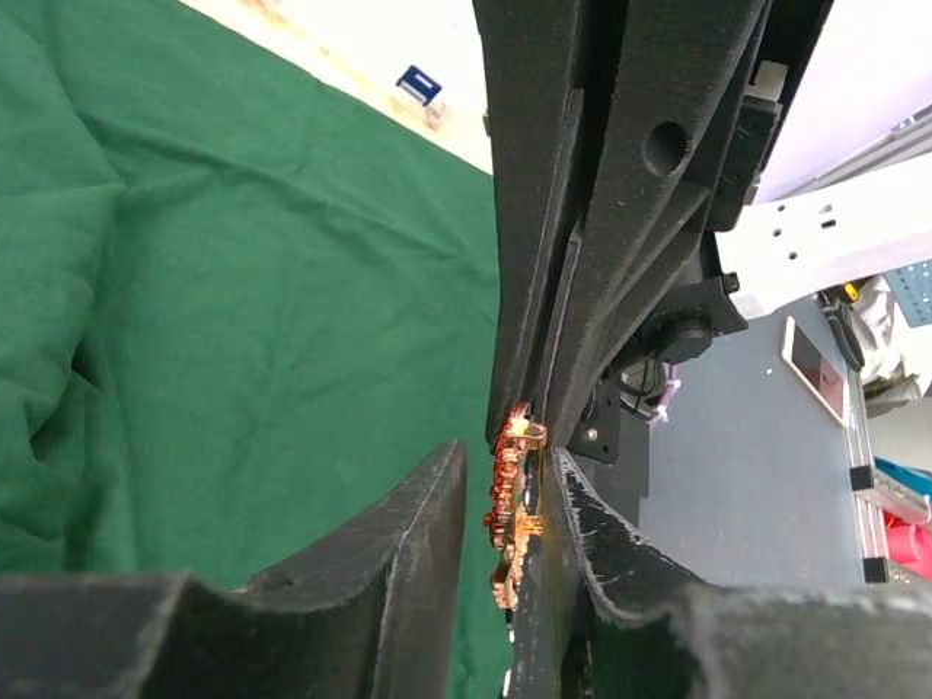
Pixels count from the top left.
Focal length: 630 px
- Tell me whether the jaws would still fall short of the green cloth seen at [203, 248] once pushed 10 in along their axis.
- no
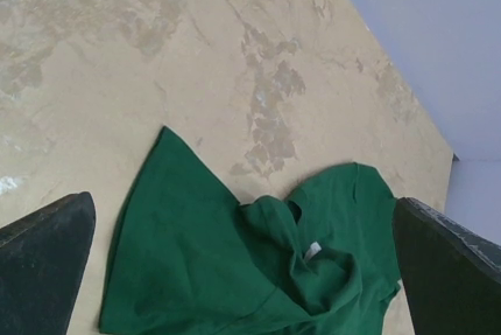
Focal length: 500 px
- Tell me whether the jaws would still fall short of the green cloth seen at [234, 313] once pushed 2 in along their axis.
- yes
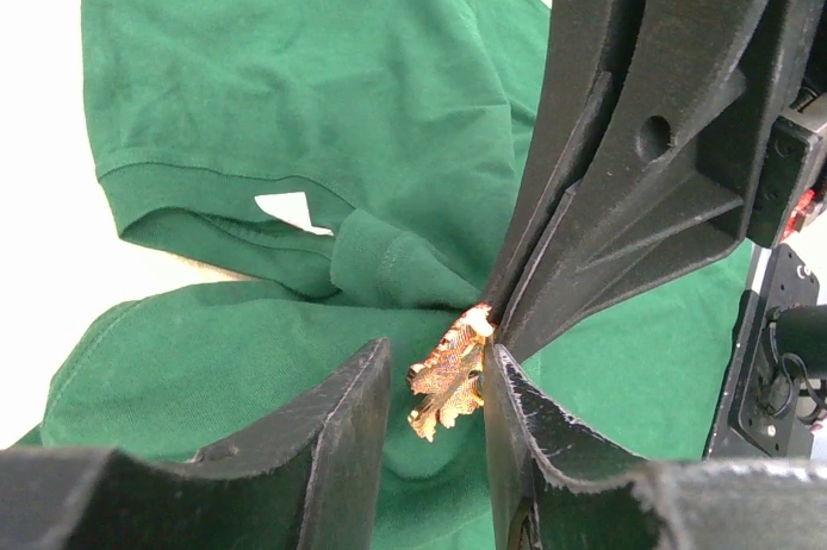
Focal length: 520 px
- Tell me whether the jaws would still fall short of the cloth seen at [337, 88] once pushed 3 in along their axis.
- yes
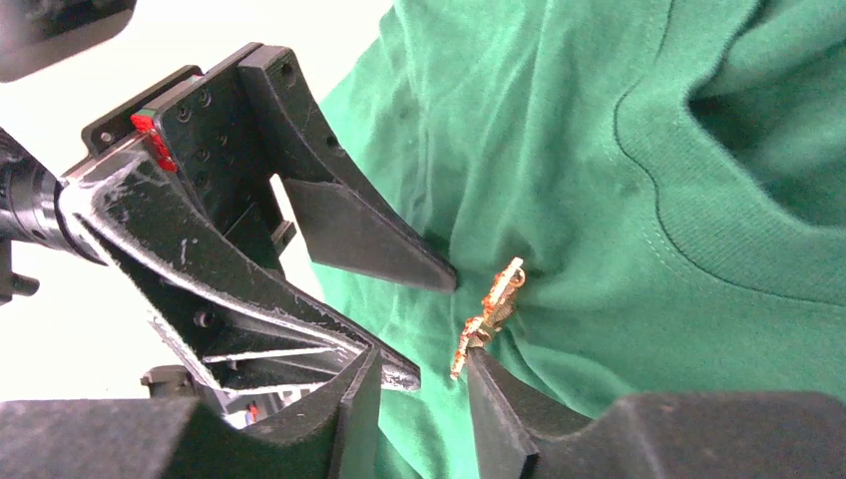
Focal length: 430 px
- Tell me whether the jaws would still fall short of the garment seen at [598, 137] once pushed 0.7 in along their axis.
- yes
